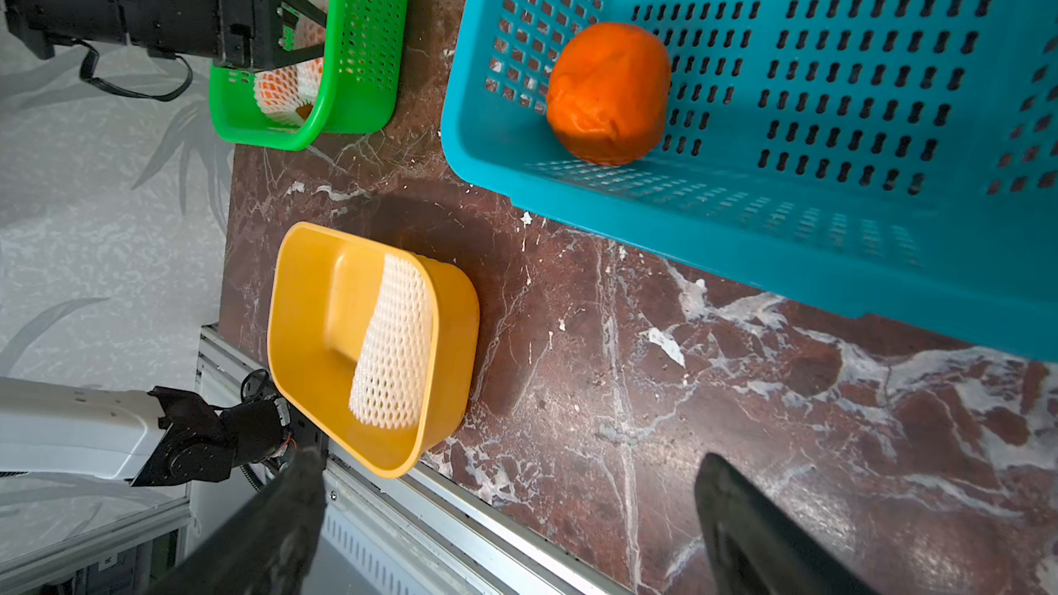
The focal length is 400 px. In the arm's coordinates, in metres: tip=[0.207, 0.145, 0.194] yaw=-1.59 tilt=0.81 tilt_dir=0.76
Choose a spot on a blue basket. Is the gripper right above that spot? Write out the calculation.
Blue basket: pixel (868, 172)
Where the gripper would land: (693, 350)
Gap right in the picture ≈ 0.084 m
Gap up in the picture ≈ 0.092 m
Picture right, in the arm's axes = (cos(yaw), sin(yaw)) = (cos(-1.59), sin(-1.59)) = (-0.019, -1.000)
Picture up, in the arm's axes = (-sin(yaw), cos(yaw)) = (1.000, -0.019)
Move = gap right * picture right + gap up * picture up = 0.084 * (-0.019, -1.000) + 0.092 * (1.000, -0.019) = (0.090, -0.086) m
Goal = tip + move = (0.207, 0.145) + (0.090, -0.086) = (0.297, 0.059) m
Length of the move = sqrt(0.090^2 + (-0.086)^2) = 0.124 m
Lined up (within 0.02 m)? 0.124 >= 0.02, so no
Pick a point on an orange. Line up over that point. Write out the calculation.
Orange: pixel (608, 90)
Where the gripper would land: (693, 350)
Gap right in the picture ≈ -0.022 m
Gap up in the picture ≈ 0.132 m
Picture right, in the arm's axes = (cos(yaw), sin(yaw)) = (cos(-1.59), sin(-1.59)) = (-0.019, -1.000)
Picture up, in the arm's axes = (-sin(yaw), cos(yaw)) = (1.000, -0.019)
Move = gap right * picture right + gap up * picture up = -0.022 * (-0.019, -1.000) + 0.132 * (1.000, -0.019) = (0.132, 0.019) m
Goal = tip + move = (0.207, 0.145) + (0.132, 0.019) = (0.339, 0.164) m
Length of the move = sqrt(0.132^2 + 0.019^2) = 0.133 m
Lined up before moving (within 0.02 m)? 0.133 >= 0.02, so no
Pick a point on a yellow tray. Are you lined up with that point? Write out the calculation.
Yellow tray: pixel (329, 264)
Where the gripper would land: (693, 350)
Gap right in the picture ≈ -0.367 m
Gap up in the picture ≈ 0.051 m
Picture right, in the arm's axes = (cos(yaw), sin(yaw)) = (cos(-1.59), sin(-1.59)) = (-0.019, -1.000)
Picture up, in the arm's axes = (-sin(yaw), cos(yaw)) = (1.000, -0.019)
Move = gap right * picture right + gap up * picture up = -0.367 * (-0.019, -1.000) + 0.051 * (1.000, -0.019) = (0.058, 0.366) m
Goal = tip + move = (0.207, 0.145) + (0.058, 0.366) = (0.265, 0.511) m
Length of the move = sqrt(0.058^2 + 0.366^2) = 0.371 m
Lined up (within 0.02 m)? 0.371 >= 0.02, so no
